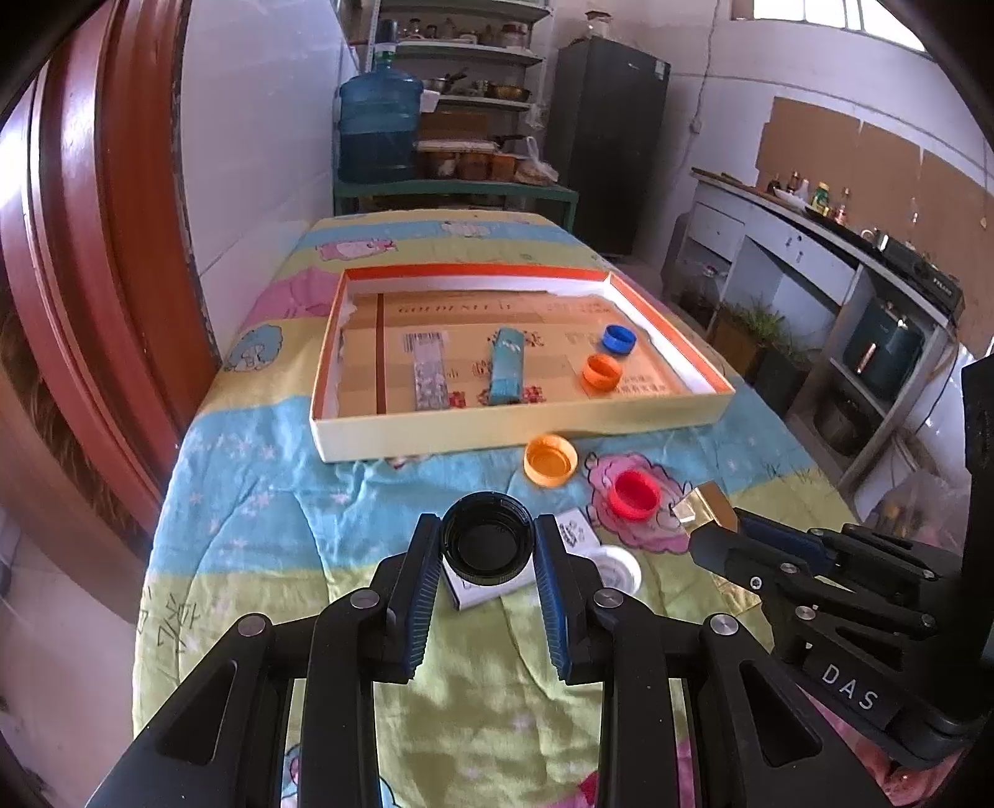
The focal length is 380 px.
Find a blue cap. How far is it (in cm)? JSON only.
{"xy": [619, 340], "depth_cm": 33.7}
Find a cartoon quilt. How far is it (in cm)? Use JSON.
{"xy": [267, 528], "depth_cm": 17.1}
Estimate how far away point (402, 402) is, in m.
0.250
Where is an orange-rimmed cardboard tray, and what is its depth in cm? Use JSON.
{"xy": [381, 307], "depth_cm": 34.5}
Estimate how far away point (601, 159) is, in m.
1.788
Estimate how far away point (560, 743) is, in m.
0.114
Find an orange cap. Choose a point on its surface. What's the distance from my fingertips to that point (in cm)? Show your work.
Where the fingertips would meet: pixel (488, 525), depth ≈ 13.1 cm
Orange cap: pixel (550, 455), depth ≈ 22.6 cm
Ahead = object depth - fingertip depth = 22.6 - 13.1 = 9.5 cm
Right of the fingertips ≈ 3.7 cm
Down from the fingertips ≈ -1.7 cm
Distance = √(ahead² + right² + down²) = √(9.5² + 3.7² + (-1.7)²) = 10.3 cm
